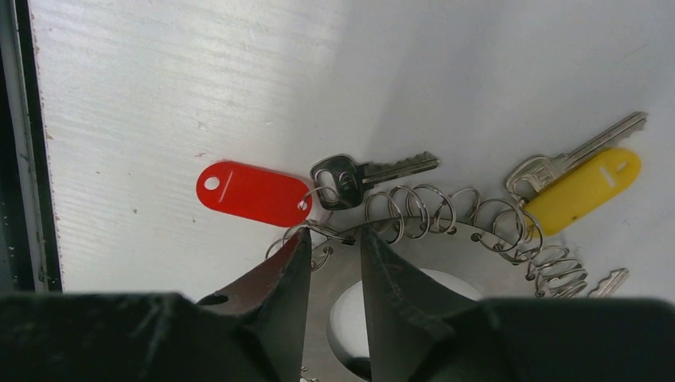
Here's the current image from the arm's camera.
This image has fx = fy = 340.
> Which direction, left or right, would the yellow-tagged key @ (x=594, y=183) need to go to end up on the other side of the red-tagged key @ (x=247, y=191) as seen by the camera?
Left.
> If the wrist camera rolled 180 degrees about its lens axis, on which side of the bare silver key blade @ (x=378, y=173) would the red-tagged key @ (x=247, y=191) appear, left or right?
Right.
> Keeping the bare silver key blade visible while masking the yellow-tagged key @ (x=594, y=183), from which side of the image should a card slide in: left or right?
Right.
